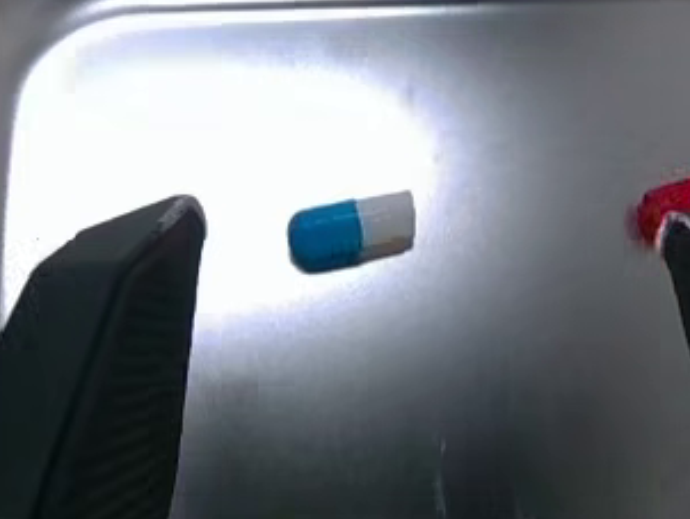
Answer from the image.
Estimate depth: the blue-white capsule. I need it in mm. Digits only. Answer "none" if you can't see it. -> 141
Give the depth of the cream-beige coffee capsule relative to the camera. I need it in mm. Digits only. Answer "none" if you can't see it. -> none
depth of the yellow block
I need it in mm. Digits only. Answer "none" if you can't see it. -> none
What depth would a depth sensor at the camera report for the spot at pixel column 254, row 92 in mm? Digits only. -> 148
